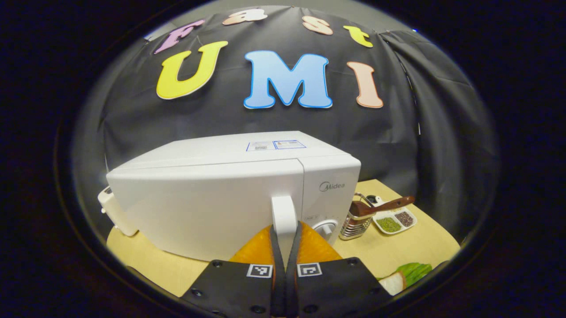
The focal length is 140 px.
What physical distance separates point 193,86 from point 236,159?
1.611ft

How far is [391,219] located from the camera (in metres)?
0.291

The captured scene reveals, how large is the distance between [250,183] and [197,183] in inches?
2.13

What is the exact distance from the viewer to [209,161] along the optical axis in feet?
0.465

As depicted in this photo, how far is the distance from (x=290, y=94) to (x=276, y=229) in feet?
1.652

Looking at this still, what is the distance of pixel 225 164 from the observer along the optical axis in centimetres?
13.4

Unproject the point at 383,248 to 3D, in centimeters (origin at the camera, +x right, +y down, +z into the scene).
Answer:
(24.9, 24.8, 22.0)

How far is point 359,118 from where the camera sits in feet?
1.678

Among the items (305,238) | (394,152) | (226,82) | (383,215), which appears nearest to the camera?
(305,238)

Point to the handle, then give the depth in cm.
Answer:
(283,216), 11.8 cm

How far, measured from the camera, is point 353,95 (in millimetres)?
489

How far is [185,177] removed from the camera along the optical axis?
0.376 feet

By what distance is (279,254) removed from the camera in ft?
0.265

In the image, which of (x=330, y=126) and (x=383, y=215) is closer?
(x=383, y=215)

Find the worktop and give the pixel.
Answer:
[398, 251]

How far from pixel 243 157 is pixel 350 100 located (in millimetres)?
553

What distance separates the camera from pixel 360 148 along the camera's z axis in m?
0.535

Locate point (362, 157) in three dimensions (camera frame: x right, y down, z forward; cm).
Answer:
(33.9, -2.2, 54.4)

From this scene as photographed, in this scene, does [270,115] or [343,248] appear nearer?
[343,248]
